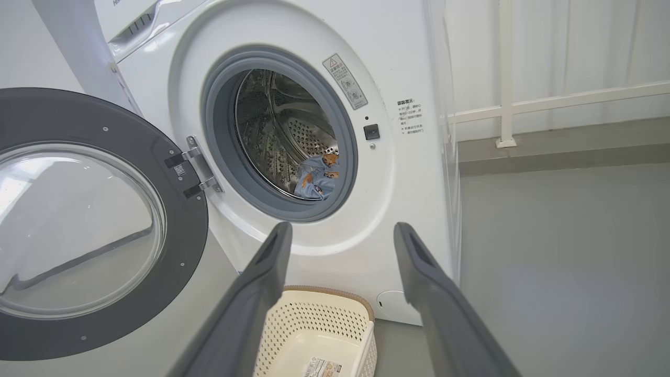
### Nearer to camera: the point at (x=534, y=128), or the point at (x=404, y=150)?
The nearer one is the point at (x=404, y=150).

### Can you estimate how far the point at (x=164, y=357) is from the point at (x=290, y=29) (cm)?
It comes to 81.5 cm.

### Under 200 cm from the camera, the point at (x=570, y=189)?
yes

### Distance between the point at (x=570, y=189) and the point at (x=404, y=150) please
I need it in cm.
About 82.5 cm.

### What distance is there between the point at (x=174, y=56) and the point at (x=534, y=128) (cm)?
It's about 125.5 cm.

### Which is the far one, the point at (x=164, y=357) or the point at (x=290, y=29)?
Farther: the point at (x=164, y=357)

